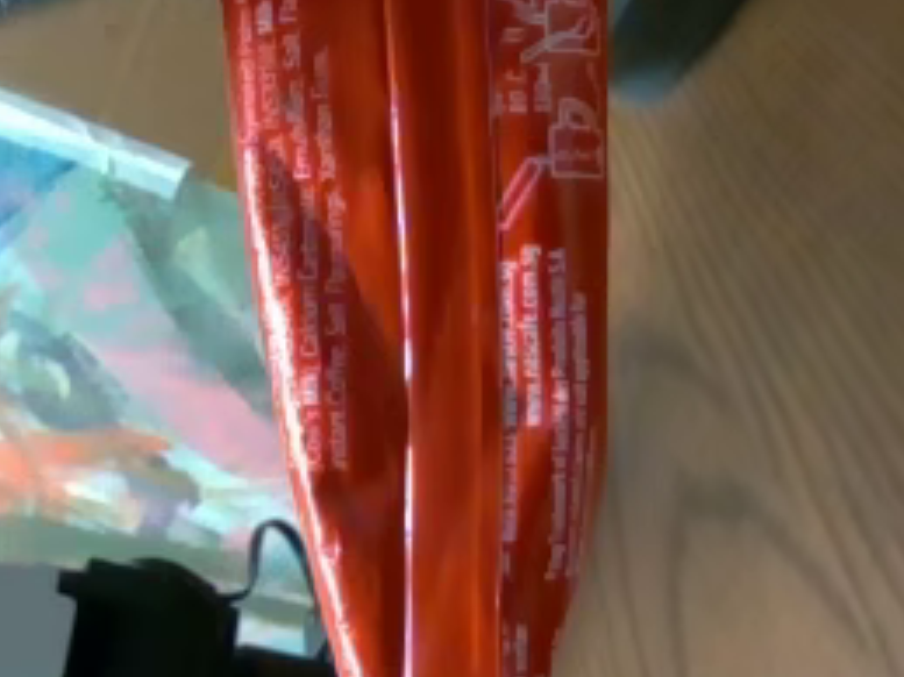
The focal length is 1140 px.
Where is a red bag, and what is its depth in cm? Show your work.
Location: (413, 8)
Opposite edges: (280, 423), (602, 423)
Size in the image = 602 - 280 = 322 px
Physical size ≈ 2.4 cm
Distance from the camera = focal length × physical size / size in the image = 1140 × 2.4 / 322 = 8.5 cm
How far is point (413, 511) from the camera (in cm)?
8.1
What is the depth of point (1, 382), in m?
1.058
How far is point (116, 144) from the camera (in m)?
0.937
